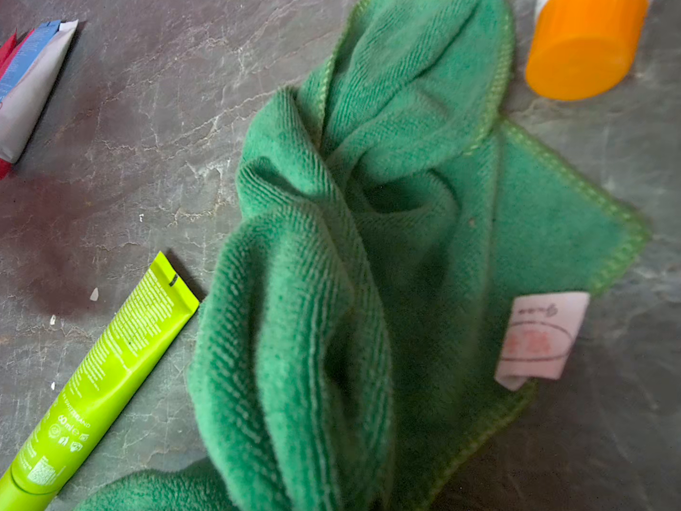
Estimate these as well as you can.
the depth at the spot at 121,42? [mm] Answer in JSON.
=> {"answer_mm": 262}
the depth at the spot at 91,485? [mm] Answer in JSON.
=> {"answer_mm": 173}
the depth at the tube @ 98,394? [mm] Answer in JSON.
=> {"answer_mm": 167}
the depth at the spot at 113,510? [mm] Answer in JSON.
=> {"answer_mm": 106}
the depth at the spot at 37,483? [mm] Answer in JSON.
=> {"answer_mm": 166}
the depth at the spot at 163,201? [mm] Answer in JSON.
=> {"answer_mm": 198}
